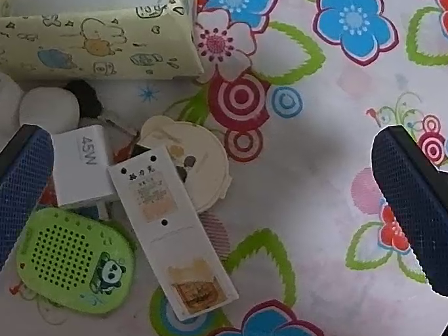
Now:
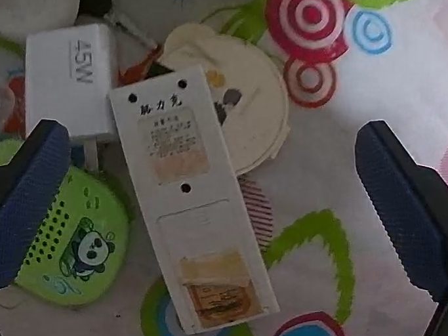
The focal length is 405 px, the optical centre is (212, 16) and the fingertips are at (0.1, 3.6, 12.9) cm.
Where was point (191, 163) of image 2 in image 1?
[166, 206]
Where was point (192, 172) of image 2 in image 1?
[167, 212]
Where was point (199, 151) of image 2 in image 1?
[169, 198]
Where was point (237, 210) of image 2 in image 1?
[199, 233]
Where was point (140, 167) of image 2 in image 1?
[134, 213]
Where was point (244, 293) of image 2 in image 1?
[212, 286]
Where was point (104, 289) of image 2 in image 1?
[123, 299]
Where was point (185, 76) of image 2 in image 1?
[154, 152]
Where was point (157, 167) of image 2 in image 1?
[145, 210]
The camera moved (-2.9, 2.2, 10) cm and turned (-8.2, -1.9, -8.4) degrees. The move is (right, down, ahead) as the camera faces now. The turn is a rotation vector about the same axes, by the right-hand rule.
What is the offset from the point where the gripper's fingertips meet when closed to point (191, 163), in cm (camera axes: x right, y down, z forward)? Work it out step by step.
Same point in image 1: (166, 206)
Lens distortion: too large to triangulate
Depth by eye ≈ 16.3 cm
Right of the camera ≈ -0.9 cm
Down from the camera ≈ 6.2 cm
From the fingertips = (right, down, depth) − fingertips = (-0.9, 6.2, 16.3) − (0.1, 3.6, 12.9) = (-1.0, 2.6, 3.4) cm
Would the fingertips close on that exact spot? no
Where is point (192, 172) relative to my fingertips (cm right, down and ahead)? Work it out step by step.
Same point in image 1: (167, 212)
Lens distortion: too large to triangulate
Depth by eye ≈ 16.2 cm
Right of the camera ≈ -0.8 cm
Down from the camera ≈ 6.6 cm
From the fingertips = (right, down, depth) − fingertips = (-0.8, 6.6, 16.2) − (0.1, 3.6, 12.9) = (-0.9, 3.0, 3.3) cm
Would the fingertips close on that exact spot? no
